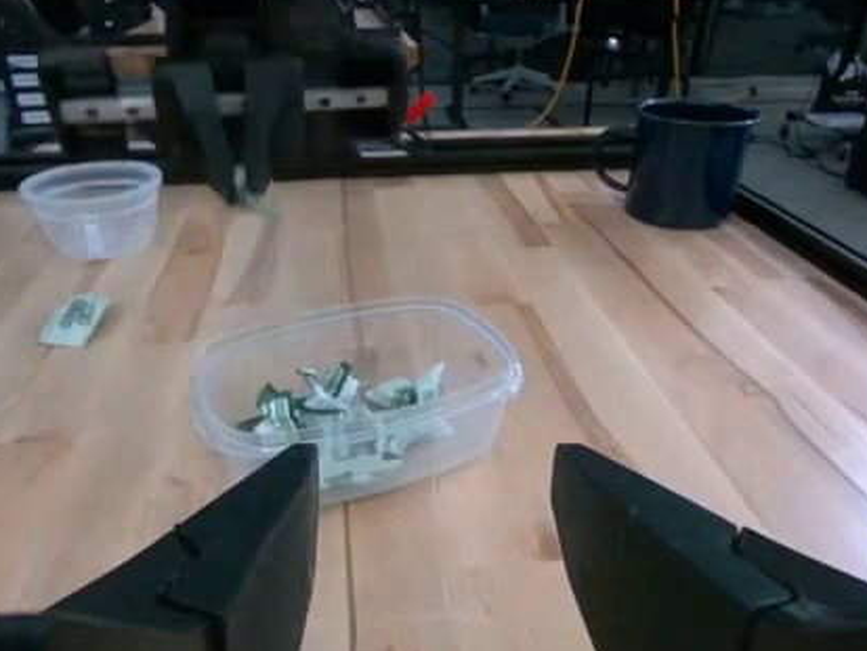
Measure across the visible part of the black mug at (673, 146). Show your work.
Physical size ≈ 11.1 cm
Edges: (656, 225), (683, 102)
Apparent size = √((683 - 656)² + (225 - 102)²) = 126 px
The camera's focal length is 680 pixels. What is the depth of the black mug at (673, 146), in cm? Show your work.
Depth = focal length · physical size / apparent size = 680 · 11.1 / 126 = 59.9 cm
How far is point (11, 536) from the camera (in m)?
0.286
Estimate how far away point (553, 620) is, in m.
0.250
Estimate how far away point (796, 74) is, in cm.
412.2
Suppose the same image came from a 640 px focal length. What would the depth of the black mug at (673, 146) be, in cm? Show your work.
Depth = focal length · physical size / apparent size = 640 · 11.1 / 126 = 56.4 cm
